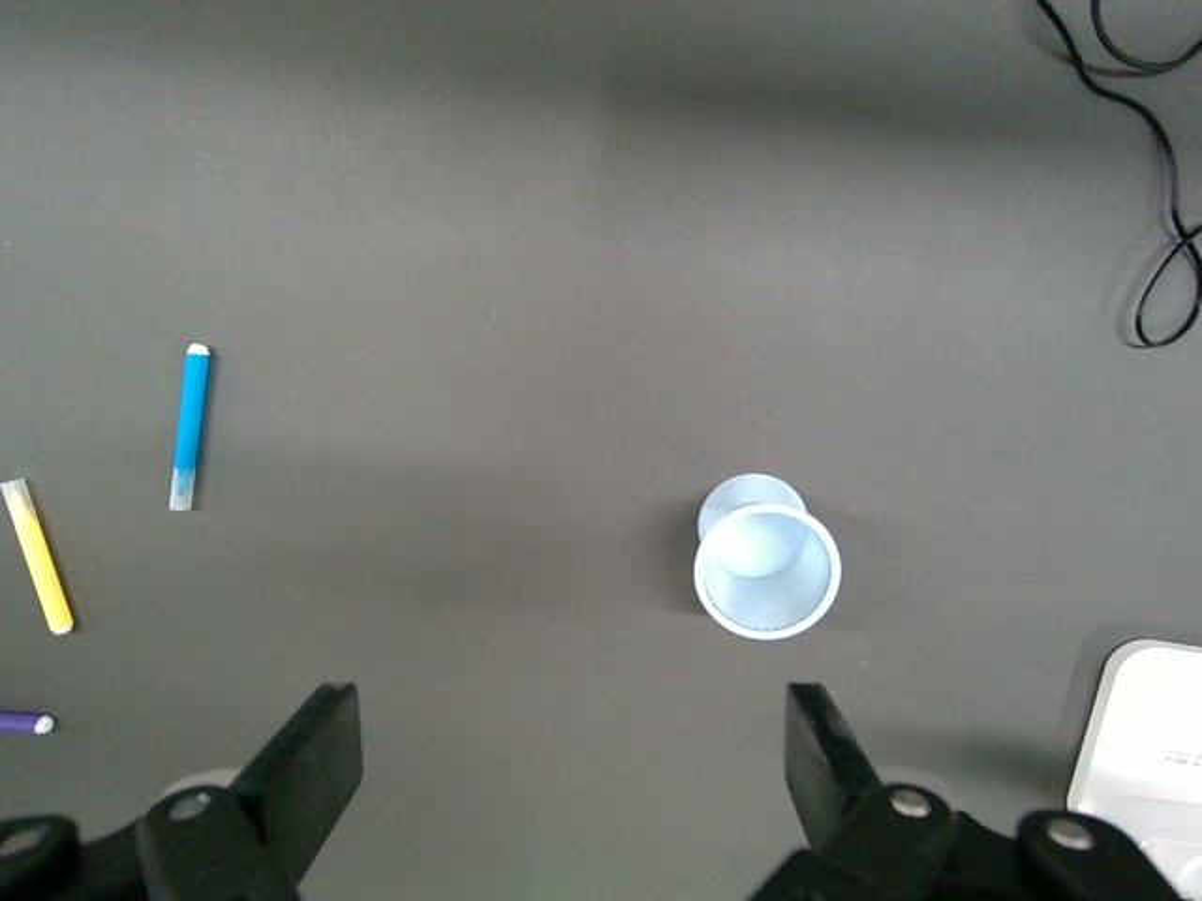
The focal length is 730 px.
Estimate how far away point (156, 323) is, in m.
0.549
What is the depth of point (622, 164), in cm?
50.4
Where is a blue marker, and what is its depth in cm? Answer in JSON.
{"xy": [198, 357], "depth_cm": 54.3}
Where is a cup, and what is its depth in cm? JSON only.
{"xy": [765, 567], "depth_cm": 54.3}
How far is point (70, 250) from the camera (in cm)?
54.2
